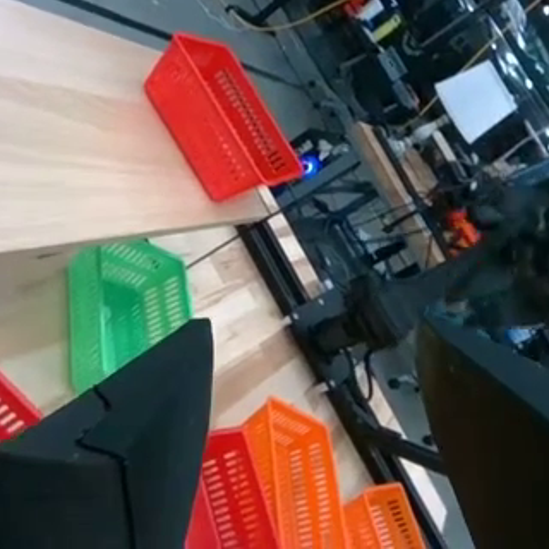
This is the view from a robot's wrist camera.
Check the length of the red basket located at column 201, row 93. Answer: 13.9cm
